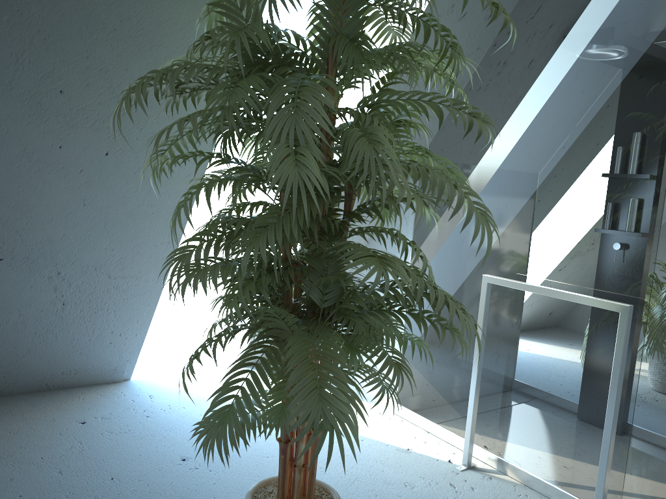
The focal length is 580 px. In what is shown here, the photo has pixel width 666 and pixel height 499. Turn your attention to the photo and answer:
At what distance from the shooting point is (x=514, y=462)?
2476 mm

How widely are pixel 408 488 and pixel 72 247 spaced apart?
1.70 m

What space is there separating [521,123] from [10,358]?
258 cm

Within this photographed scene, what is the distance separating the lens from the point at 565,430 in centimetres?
228

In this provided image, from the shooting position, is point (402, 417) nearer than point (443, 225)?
No

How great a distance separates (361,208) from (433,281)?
28 cm

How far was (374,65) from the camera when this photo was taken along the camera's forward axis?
145cm

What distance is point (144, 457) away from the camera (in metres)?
2.39

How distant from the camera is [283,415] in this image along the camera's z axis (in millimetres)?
1443

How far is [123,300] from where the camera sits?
9.11ft

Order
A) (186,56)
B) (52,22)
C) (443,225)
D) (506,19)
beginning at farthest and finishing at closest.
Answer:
(443,225), (52,22), (186,56), (506,19)

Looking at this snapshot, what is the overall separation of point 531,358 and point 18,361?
237cm

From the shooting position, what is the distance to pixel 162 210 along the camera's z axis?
2.48 m

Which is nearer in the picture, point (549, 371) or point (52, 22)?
point (52, 22)

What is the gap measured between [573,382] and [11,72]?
227 cm

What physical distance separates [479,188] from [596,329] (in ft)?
2.65

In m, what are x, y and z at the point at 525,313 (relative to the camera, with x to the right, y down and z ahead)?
(0.81, 0.27, 2.43)

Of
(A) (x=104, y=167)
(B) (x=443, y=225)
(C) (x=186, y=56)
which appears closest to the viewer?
(C) (x=186, y=56)

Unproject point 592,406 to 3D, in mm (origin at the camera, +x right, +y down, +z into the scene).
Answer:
(986, 596, 2188)

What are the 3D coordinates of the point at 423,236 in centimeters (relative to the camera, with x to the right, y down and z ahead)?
(46, -7, 293)

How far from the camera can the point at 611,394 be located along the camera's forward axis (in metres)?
2.00

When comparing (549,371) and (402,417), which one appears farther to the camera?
(402,417)

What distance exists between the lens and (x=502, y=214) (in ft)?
8.31
